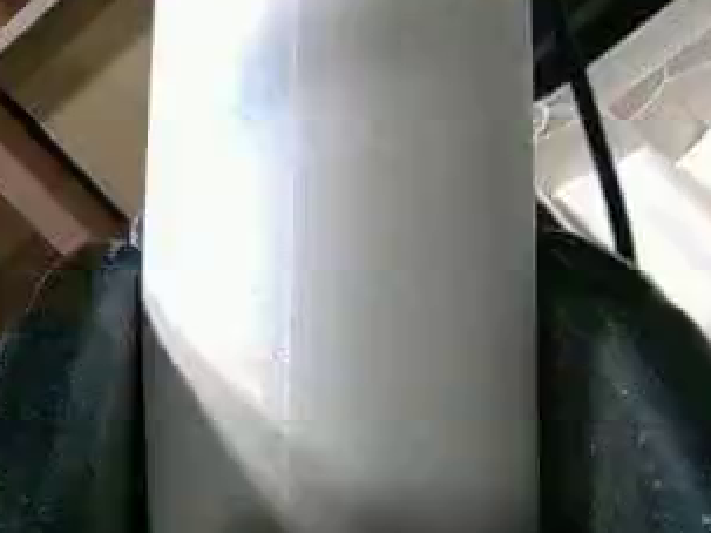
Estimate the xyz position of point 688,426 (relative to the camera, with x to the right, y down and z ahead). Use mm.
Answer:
(25, 12, 74)

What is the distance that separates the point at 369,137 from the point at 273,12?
15 millimetres

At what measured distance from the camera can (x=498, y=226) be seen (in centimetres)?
9.1

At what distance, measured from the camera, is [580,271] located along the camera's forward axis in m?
0.093

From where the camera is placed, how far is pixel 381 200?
0.085 m

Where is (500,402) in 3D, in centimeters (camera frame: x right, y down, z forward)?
(1.3, 1.2, 8.8)

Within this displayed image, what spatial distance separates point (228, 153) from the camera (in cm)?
8.8

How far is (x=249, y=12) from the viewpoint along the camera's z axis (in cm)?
8.8

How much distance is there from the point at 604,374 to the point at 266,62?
0.041 m

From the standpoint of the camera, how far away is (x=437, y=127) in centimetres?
8.8

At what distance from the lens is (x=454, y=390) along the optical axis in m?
0.085

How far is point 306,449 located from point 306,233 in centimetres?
1.9

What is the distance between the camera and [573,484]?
8.8cm

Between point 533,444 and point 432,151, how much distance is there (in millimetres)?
29

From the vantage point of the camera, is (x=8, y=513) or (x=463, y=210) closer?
(x=8, y=513)

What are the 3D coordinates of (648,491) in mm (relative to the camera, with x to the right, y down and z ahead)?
(22, 17, 75)

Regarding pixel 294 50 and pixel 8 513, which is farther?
pixel 294 50

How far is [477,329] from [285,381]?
0.72 inches

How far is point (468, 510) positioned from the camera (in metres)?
0.085

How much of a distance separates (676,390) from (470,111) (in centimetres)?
3.1
